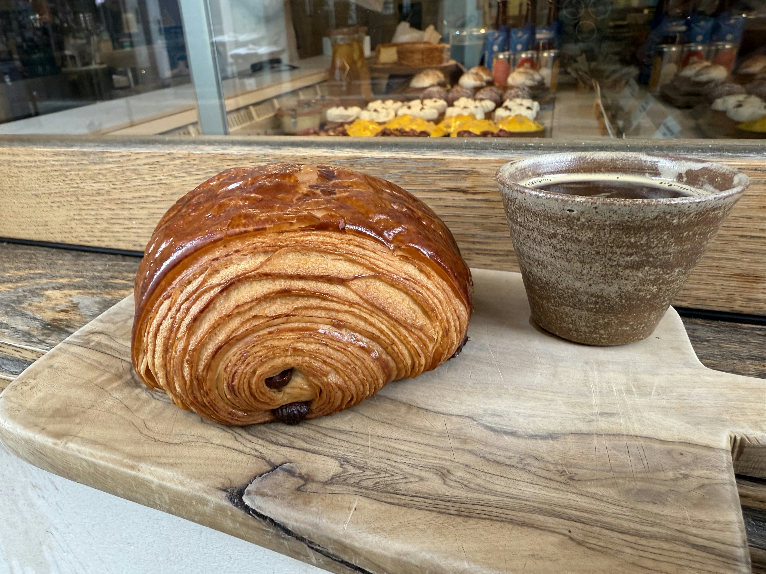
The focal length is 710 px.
Please check if the speckled stoneware cup near column 612, row 241's width goes beyond 50 millimetres.
yes
How wide do my fingers need to spread to hold the glazed golden crust? Roughly is fine.
114 millimetres
